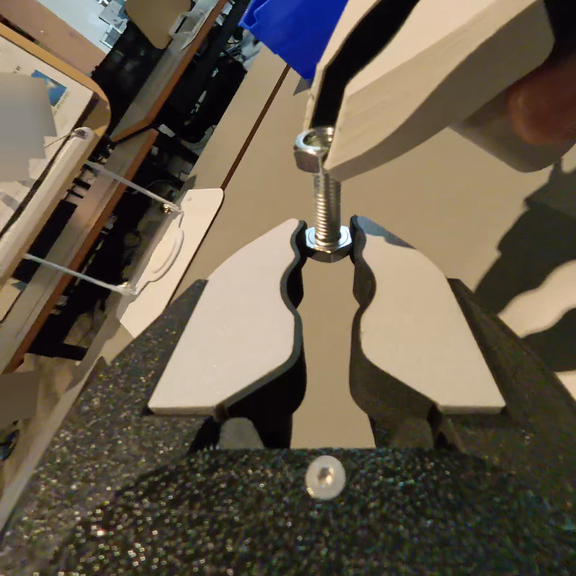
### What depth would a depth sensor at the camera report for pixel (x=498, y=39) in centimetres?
About 5 cm.

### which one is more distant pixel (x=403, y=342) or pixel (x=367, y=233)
Pixel (x=367, y=233).

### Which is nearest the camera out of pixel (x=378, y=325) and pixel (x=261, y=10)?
Pixel (x=378, y=325).

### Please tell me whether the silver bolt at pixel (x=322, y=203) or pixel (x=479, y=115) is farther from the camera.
The silver bolt at pixel (x=322, y=203).

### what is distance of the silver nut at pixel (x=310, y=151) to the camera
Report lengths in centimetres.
About 9 cm.

